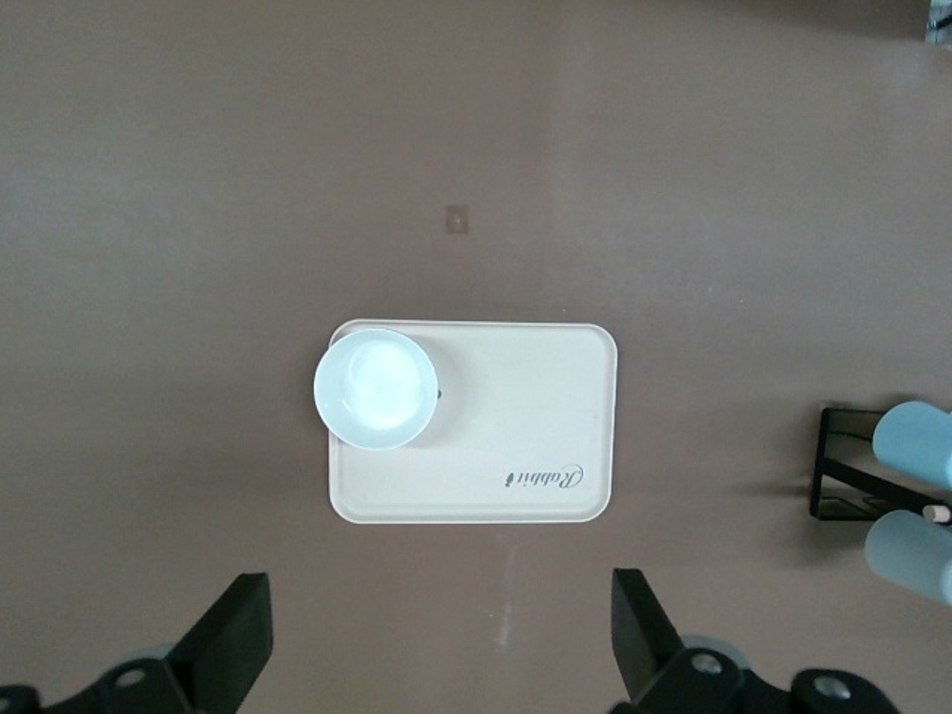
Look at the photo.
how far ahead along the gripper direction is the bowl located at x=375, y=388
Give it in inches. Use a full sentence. The gripper's remaining advance to be level with the bowl is 17.0 in.
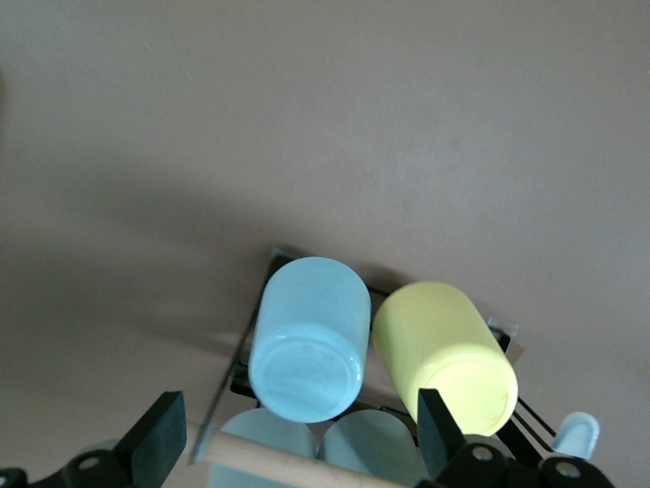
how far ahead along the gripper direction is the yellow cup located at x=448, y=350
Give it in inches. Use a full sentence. The gripper's remaining advance to be level with the yellow cup located at x=448, y=350 is 1.4 in.
